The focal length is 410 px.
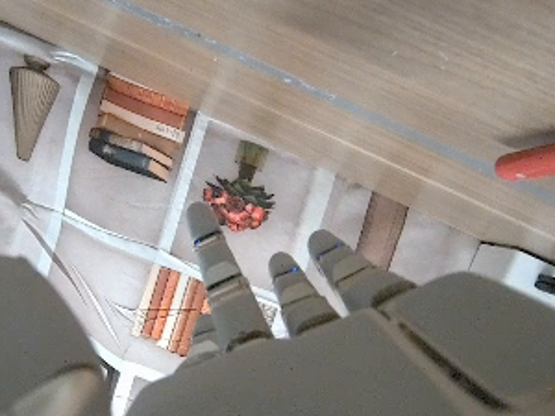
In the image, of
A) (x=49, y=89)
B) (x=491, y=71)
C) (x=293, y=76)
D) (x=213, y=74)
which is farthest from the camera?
(x=49, y=89)

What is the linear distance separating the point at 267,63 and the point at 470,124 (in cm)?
13.1

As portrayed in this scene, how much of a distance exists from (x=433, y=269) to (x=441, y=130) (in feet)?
1.15

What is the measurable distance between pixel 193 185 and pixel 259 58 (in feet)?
0.98

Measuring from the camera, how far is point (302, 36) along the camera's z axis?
242 mm

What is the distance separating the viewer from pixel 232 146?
1.886ft

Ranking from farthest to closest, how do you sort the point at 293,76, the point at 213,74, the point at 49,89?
the point at 49,89, the point at 213,74, the point at 293,76

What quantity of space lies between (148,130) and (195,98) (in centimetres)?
10.7

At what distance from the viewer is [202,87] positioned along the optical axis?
17.14 inches

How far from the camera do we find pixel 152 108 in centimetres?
55.8

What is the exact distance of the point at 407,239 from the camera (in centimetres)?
60.9

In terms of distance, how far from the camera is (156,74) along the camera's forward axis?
0.46m

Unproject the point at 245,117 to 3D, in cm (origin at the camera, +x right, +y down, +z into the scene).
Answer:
(-4.1, -9.6, 48.5)

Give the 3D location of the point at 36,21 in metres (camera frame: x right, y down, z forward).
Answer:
(-0.282, -0.203, 0.445)

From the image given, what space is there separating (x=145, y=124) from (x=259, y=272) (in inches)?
9.81

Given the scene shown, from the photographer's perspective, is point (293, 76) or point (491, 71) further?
point (293, 76)

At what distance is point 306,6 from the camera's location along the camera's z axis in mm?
212

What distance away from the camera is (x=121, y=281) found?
0.56 m

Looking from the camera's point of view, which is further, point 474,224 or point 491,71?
point 474,224

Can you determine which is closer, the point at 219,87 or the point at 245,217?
the point at 219,87

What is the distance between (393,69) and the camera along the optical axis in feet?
0.80

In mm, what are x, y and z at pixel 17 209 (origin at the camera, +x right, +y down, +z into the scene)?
(-383, 1, 542)

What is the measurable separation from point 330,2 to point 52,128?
1.568ft
